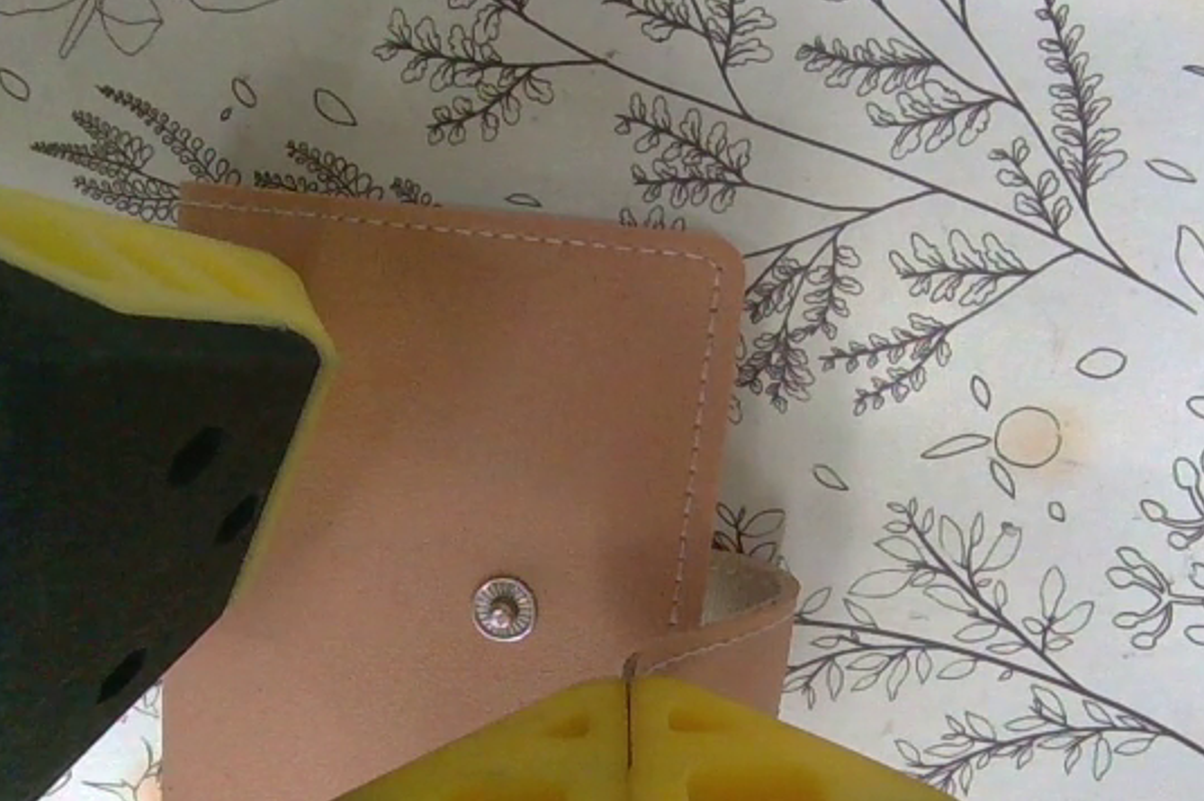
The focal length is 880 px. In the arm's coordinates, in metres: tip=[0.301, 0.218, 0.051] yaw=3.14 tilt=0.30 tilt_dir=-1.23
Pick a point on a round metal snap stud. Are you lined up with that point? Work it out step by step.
Round metal snap stud: at (502, 610)
Where the gripper would land: (644, 624)
Error right in the picture ≈ -0.019 m
Error up in the picture ≈ 0.002 m
Picture right, in the arm's axes = (cos(yaw), sin(yaw)) = (cos(3.14), sin(3.14)) = (-1.000, 0.002)
Picture up, in the arm's axes = (-sin(yaw), cos(yaw)) = (-0.002, -1.000)
Move = error right × picture right + error up × picture up = -0.019 × (-1.000, 0.002) + 0.002 × (-0.002, -1.000) = (0.019, -0.002) m
Target = tip + move = (0.301, 0.218) + (0.019, -0.002) = (0.320, 0.216) m
Distance to move = √(0.019² + (-0.002)²) = 0.019 m
Lined up (within 0.02 m)? 0.019 < 0.02, so yes
